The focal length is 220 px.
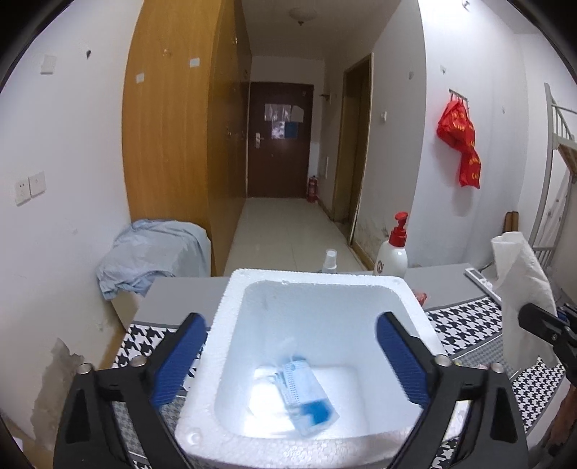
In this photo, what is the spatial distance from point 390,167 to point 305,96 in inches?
98.07

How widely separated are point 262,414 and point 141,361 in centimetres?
20.3

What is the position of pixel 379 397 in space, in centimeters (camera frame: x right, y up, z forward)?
(9.6, -15.7, 18.7)

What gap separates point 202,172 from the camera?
1.15 meters

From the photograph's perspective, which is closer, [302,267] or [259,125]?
[302,267]

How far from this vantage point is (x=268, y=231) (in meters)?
2.54

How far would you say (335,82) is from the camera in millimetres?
2387

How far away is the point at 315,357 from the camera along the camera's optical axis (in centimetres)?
26.0

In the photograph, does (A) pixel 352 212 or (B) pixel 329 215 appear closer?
(A) pixel 352 212

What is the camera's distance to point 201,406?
0.09 metres

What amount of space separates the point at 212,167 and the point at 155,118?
501 millimetres

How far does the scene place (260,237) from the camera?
239.6cm

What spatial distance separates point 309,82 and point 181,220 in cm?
320.7

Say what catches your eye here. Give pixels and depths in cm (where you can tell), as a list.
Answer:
- blue-and-clear packet (301, 397)
- foam box (231, 318): 15.9 cm

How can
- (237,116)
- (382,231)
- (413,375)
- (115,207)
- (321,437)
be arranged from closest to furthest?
1. (413,375)
2. (321,437)
3. (115,207)
4. (382,231)
5. (237,116)

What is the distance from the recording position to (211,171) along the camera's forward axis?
49.08 inches

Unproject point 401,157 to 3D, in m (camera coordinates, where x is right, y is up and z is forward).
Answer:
(0.779, 0.657, 1.316)

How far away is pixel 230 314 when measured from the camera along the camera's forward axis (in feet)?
0.53
